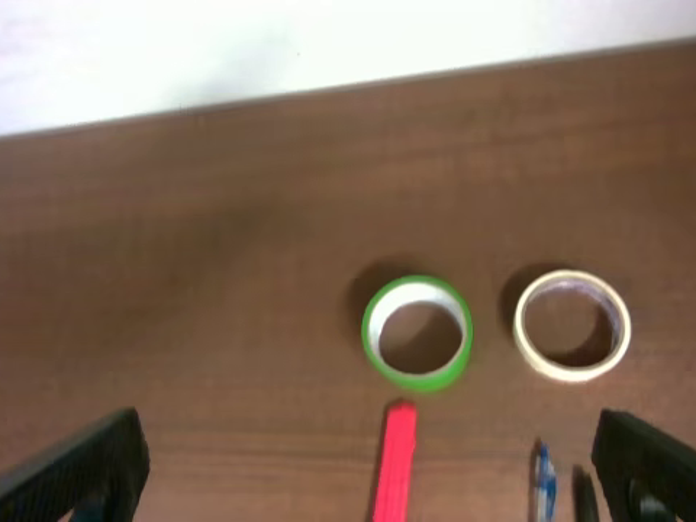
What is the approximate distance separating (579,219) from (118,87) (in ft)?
1.761

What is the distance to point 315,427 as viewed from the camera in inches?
16.42

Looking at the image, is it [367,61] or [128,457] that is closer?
[128,457]

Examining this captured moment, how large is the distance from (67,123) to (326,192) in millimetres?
378

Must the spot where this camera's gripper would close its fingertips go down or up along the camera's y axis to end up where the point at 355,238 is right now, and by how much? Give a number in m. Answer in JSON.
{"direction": "up", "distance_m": 0.057}

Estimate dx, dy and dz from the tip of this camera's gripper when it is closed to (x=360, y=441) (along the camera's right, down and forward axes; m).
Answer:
(0.006, 0.120, 0.309)

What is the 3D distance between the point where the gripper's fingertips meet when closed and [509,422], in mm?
331

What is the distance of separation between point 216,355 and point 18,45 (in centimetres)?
39.3

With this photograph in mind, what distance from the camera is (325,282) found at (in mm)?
468

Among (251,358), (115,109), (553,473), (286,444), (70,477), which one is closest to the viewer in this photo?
(70,477)

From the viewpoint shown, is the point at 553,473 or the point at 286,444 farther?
the point at 286,444

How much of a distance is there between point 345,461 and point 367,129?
345 millimetres

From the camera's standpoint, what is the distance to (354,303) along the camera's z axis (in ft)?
1.486

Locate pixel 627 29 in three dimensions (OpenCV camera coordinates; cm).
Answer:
(29.9, -24.7, 48.2)

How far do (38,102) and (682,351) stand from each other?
2.436ft

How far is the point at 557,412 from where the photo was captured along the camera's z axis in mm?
378

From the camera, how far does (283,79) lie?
0.554 m

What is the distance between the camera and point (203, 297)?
0.492 metres

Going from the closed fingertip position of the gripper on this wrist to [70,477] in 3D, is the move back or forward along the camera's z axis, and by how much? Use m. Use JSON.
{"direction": "back", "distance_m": 0.021}

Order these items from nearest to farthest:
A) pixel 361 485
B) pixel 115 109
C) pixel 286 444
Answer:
pixel 361 485 → pixel 286 444 → pixel 115 109

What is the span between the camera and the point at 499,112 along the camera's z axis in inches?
19.71

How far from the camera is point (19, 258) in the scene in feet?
1.853

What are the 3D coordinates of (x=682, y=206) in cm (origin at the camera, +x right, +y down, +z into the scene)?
(31.2, -5.1, 41.9)

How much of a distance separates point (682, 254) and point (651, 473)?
0.416 metres

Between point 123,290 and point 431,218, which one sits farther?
point 123,290

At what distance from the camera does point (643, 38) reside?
1.609 feet

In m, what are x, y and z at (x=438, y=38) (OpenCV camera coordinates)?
(0.098, -0.239, 0.498)
